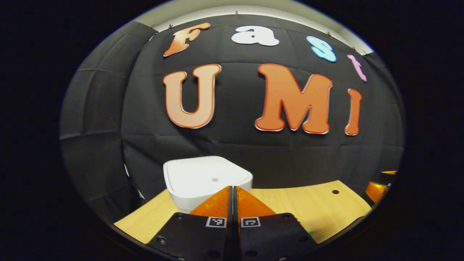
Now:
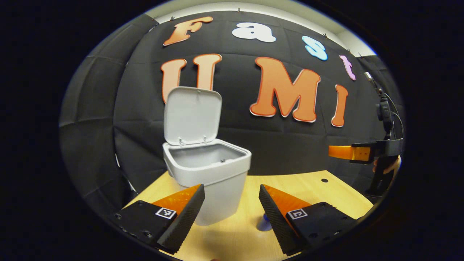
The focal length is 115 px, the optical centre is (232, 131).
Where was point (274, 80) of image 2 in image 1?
[280, 89]
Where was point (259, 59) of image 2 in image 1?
[262, 67]
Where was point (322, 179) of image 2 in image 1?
[332, 191]
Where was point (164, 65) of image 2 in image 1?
[165, 78]
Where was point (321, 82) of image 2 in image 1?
[333, 88]
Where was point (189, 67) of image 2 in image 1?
[189, 80]
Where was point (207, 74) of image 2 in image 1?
[208, 88]
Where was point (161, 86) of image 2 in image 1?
[164, 100]
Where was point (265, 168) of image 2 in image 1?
[274, 181]
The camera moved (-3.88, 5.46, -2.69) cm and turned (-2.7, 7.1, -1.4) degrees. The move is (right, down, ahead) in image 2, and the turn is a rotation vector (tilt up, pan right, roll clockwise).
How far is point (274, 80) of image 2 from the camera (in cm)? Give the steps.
Same point in image 1: (280, 89)
Lens distortion: too large to triangulate
Depth ≈ 44.0 cm
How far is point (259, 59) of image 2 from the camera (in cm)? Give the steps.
Same point in image 1: (262, 67)
Lens distortion: too large to triangulate
Depth ≈ 42.1 cm
